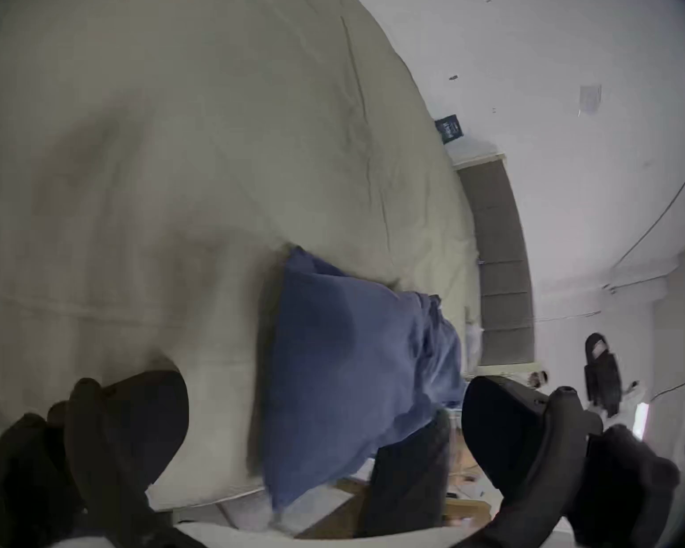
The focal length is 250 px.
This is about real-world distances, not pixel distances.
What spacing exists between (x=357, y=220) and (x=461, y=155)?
1441mm

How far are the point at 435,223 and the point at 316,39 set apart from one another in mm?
457

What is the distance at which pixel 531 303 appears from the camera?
93.6cm

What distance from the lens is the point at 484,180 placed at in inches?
48.20

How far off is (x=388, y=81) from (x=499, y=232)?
957 millimetres

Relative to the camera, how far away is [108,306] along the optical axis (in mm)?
78

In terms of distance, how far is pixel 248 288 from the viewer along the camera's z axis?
0.477 ft

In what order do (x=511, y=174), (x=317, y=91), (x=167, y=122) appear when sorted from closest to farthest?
(x=167, y=122) < (x=317, y=91) < (x=511, y=174)

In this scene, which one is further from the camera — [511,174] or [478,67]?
[511,174]

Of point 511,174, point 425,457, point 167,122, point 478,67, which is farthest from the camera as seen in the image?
point 511,174

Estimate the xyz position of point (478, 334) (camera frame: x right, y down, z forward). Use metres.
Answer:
(0.601, 0.271, 0.993)

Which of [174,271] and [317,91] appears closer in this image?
[174,271]

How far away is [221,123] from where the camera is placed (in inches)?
5.23

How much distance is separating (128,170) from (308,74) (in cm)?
22.4

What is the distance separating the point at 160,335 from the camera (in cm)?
9.8

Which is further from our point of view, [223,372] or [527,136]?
[527,136]

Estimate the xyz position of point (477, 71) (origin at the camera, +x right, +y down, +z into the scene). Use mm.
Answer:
(628, -896, 778)

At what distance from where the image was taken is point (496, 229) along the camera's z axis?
1117 mm

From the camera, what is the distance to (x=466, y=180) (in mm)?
1287

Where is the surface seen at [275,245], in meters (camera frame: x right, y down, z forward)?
(-0.046, -0.019, 0.166)

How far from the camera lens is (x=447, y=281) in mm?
600

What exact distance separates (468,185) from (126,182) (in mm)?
1515

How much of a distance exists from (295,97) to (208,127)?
11.0 centimetres
